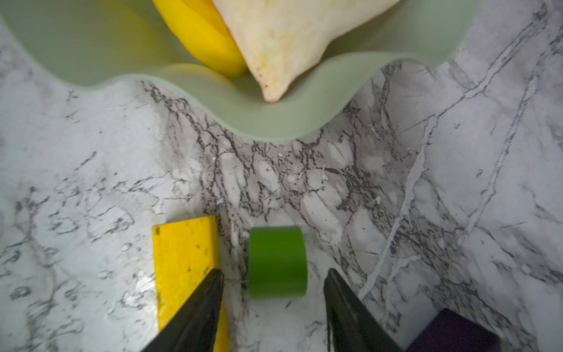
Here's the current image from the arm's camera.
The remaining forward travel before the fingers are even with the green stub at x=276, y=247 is 14 millimeters.
